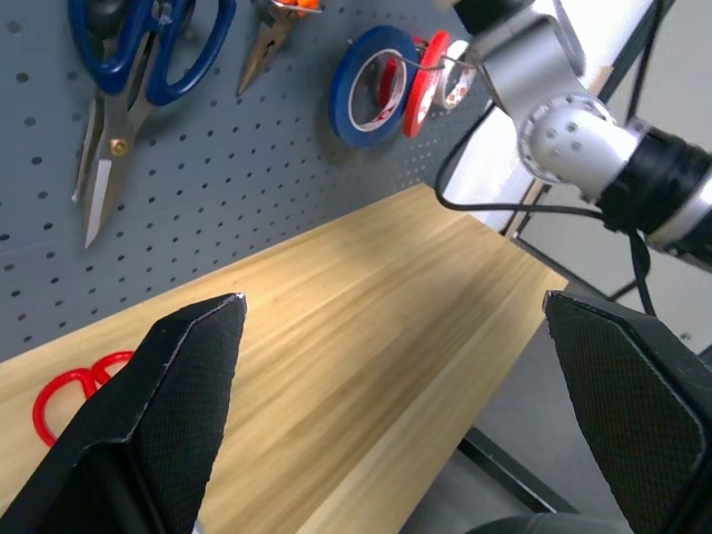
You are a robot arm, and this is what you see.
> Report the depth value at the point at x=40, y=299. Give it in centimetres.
Estimated at 31.0 centimetres.
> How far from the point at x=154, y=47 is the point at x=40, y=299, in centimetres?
Around 20.0 centimetres, point to point.
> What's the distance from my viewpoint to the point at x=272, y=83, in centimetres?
Approximately 34.8 centimetres.
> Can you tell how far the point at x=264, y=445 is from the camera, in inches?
I'd estimate 13.1 inches.
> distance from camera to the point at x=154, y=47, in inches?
About 9.1 inches from the camera.
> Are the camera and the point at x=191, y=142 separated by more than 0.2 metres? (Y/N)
Y
